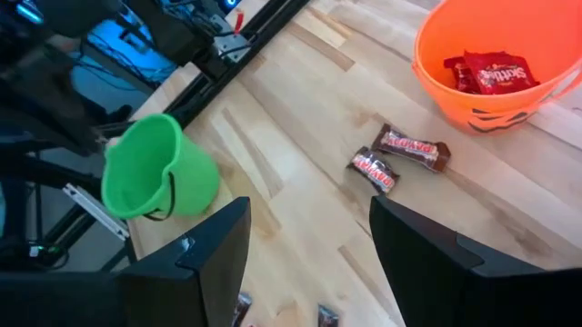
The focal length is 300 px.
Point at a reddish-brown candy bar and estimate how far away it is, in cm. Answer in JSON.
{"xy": [429, 153], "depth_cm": 36.2}
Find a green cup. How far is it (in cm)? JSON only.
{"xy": [140, 184], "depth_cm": 50.8}
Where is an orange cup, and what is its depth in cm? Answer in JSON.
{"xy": [530, 28], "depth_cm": 32.1}
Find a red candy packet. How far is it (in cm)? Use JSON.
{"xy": [502, 73], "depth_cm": 34.0}
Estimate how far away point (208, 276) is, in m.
0.06
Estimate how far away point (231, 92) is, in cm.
61.1
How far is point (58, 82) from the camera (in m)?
0.23
